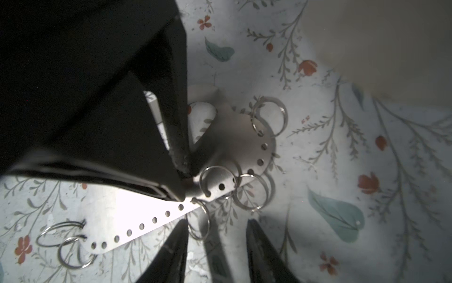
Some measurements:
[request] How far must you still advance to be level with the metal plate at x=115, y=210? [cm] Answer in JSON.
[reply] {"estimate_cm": 2.2}
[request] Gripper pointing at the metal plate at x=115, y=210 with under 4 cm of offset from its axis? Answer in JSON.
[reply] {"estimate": false}
